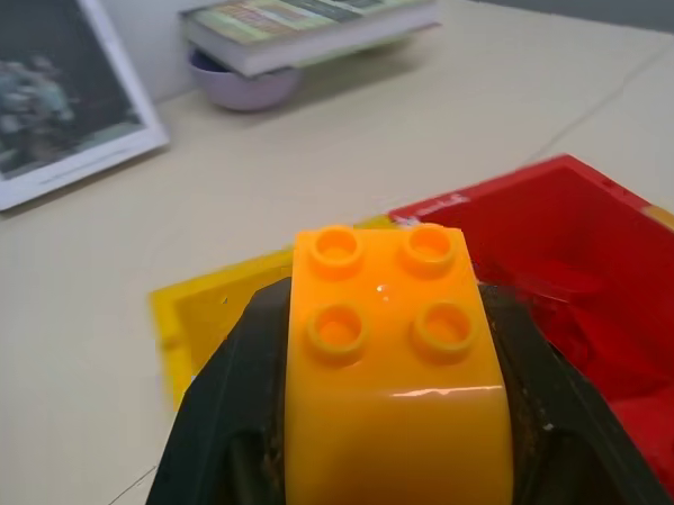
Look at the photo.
> Estimate depth: the spot at pixel (192, 304). Answer in millimetres.
About 206 millimeters
> Estimate depth: the block @ (388, 362). Answer in millimetres.
About 65 millimeters
> Estimate depth: the spot at pixel (42, 131). Answer in millimetres.
About 394 millimeters
> Estimate depth: the spot at pixel (418, 301). Answer in millimetres.
About 72 millimeters
> Estimate depth: the spot at pixel (387, 436). Answer in millimetres.
About 61 millimeters
> Estimate depth: the spot at pixel (641, 46). Answer in millimetres.
About 603 millimeters
> How much distance lies between the spot at pixel (641, 46) and the block @ (388, 362), point to point? Answer in millimetres.
About 741 millimeters
